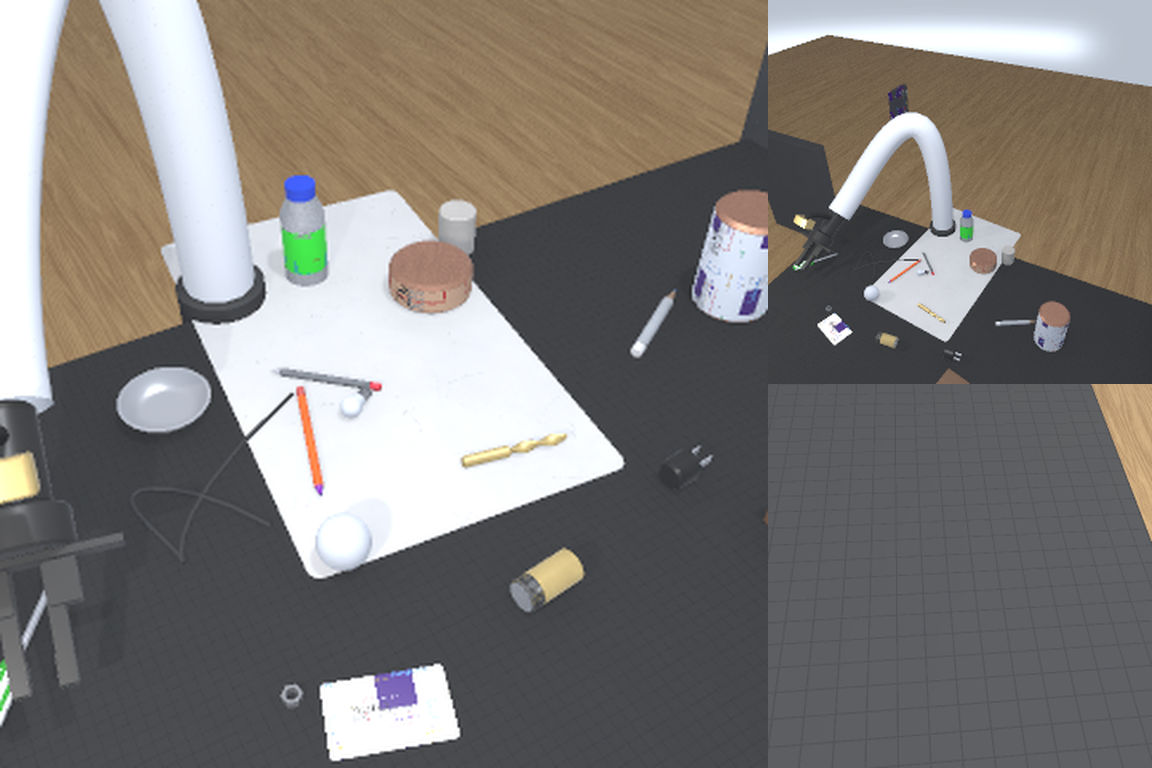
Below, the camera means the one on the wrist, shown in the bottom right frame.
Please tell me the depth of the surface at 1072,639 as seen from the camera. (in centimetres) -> That's 23.0 cm.
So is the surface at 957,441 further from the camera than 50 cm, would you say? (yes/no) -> No.
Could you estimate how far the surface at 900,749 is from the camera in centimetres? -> The surface at 900,749 sits about 20.1 cm away.
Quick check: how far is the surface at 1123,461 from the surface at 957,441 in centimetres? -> My estimate is 142.5 cm.
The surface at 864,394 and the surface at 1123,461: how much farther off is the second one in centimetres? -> 130.9 cm farther.
